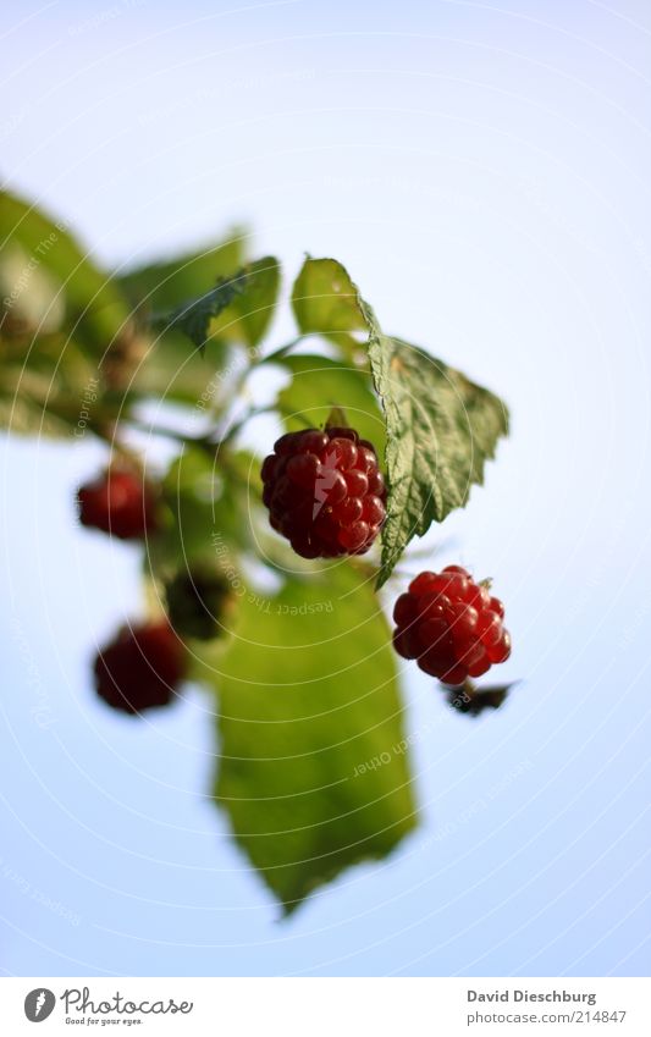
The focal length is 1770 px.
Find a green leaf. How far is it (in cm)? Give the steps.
Location: (312, 733)
Edge pixels: (309, 579), (314, 887)
Apparent size = √((314 - 309)² + (887 - 579)²) = 308 px
Actual size ≈ 4.7 cm
Distance = focal length × actual size / apparent size = 1770 × 4.7 / 308 = 27.0 cm
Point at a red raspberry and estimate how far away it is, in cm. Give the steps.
Location: (325, 492)
Edge pixels: (299, 432), (351, 553)
Apparent size = √((351 - 299)² + (553 - 432)²) = 132 px
Actual size ≈ 1.7 cm
Distance = focal length × actual size / apparent size = 1770 × 1.7 / 132 = 22.8 cm
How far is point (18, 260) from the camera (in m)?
0.27
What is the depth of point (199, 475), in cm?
26.4
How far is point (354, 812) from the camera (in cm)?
26.9
